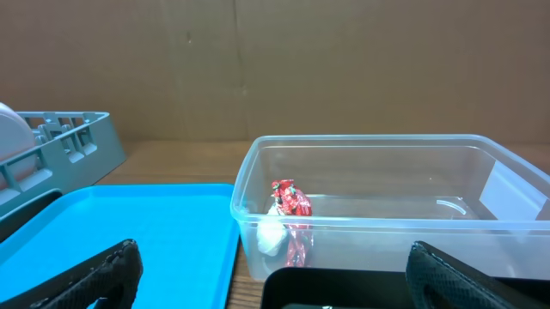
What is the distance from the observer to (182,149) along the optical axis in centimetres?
62.4

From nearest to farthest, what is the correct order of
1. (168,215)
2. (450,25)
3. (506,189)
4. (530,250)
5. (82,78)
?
1. (530,250)
2. (506,189)
3. (168,215)
4. (450,25)
5. (82,78)

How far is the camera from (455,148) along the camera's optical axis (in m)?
0.376

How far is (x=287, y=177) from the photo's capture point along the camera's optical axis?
1.386 feet

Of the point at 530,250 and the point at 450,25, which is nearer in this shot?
the point at 530,250

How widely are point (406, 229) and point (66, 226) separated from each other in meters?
0.439

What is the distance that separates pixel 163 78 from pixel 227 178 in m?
0.280

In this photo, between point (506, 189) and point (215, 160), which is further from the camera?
point (215, 160)

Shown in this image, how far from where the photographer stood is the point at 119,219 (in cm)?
40.5

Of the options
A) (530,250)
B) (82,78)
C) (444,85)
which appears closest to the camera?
(530,250)

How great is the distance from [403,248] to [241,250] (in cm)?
18.5

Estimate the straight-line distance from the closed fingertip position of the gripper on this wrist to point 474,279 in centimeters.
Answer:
5.7

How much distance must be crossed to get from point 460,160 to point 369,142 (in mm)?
128

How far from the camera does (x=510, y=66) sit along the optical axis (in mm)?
508

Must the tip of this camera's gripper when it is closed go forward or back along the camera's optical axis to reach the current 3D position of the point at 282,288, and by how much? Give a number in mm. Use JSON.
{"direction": "forward", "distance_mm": 169}

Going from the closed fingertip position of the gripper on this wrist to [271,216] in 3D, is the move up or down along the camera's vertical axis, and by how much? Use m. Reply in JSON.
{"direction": "down", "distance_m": 0.021}

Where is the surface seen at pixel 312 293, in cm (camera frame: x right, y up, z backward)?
(3.8, -13.5, -26.7)

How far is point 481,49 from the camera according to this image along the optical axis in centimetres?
50.0

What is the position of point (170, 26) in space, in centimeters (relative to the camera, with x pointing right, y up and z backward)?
(-20.2, 25.2, -54.9)

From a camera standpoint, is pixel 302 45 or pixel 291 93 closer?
pixel 302 45

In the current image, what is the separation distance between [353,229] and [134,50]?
57.2cm

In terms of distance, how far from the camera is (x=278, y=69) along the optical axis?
56.3cm

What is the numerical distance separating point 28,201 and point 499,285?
1.710 feet

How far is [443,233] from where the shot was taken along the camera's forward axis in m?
0.230

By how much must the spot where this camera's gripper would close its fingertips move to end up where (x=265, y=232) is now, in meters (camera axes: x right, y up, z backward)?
(-0.007, -0.037, -0.160)

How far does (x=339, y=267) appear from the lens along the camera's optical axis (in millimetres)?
271

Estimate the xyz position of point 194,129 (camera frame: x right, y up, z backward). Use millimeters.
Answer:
(-183, 56, -653)
